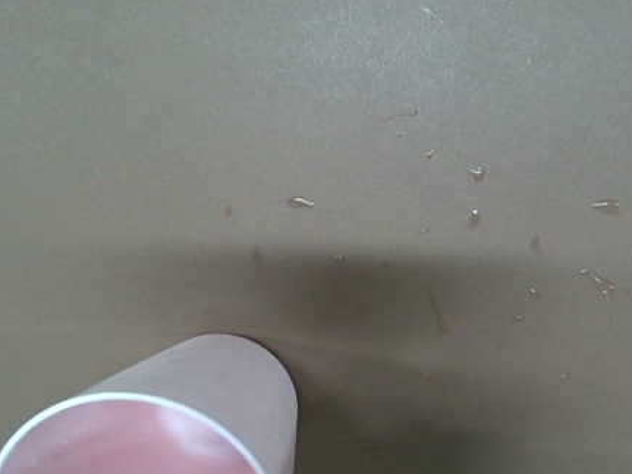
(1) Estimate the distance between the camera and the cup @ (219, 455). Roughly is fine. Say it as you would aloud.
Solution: nine inches
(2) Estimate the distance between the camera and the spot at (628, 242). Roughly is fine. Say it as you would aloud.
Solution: eight inches
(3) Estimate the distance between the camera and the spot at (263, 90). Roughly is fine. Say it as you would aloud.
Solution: eight inches
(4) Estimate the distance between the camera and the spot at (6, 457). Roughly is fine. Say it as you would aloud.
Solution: six inches
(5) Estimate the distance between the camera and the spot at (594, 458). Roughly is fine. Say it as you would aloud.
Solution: eight inches
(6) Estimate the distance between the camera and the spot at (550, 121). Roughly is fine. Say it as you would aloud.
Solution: eight inches
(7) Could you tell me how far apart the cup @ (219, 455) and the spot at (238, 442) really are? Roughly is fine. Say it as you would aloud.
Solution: four inches
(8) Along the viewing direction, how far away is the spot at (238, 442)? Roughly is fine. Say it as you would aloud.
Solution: five inches
